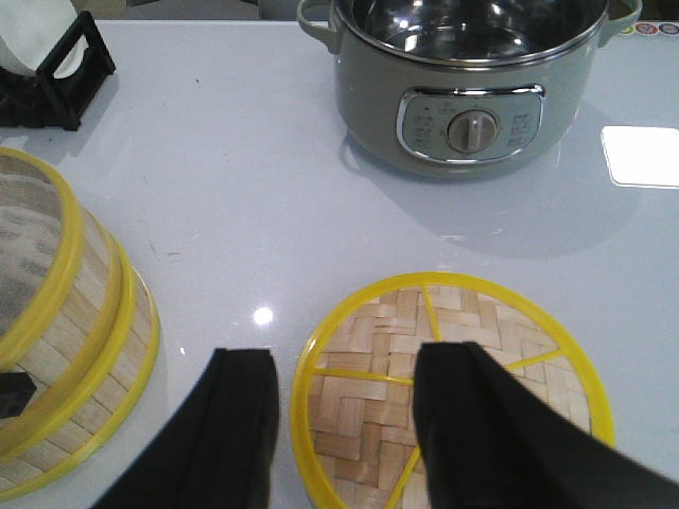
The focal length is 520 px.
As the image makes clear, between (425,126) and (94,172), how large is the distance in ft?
1.157

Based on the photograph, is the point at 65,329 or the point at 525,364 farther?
the point at 525,364

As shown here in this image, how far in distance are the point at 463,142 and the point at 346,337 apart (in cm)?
19.2

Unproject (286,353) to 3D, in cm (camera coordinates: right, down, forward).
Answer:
(-3.9, 9.0, 42.0)

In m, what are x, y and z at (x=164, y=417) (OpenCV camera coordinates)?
(-0.128, 0.131, 0.394)

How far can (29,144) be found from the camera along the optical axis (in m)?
0.592

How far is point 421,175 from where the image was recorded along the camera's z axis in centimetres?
53.1

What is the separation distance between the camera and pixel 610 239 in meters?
0.470

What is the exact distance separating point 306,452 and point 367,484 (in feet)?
0.154

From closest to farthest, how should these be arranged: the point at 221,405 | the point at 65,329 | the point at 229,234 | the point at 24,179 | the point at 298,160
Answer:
the point at 221,405, the point at 65,329, the point at 24,179, the point at 229,234, the point at 298,160

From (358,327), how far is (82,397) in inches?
7.66

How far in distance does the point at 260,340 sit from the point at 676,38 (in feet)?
2.054

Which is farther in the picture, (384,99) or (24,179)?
(384,99)

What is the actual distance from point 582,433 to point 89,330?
0.323 metres

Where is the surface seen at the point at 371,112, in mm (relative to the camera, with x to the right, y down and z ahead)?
(33, -118, 476)

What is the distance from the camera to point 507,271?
1.493 ft

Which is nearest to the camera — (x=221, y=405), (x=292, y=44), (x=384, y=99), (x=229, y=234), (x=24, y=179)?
(x=221, y=405)

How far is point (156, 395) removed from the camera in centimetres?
40.4

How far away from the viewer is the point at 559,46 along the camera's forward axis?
407 mm

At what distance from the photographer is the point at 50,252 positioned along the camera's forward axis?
0.375 meters

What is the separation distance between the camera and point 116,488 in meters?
0.072

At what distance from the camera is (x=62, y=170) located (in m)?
0.564

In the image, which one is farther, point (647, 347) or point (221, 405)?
point (647, 347)
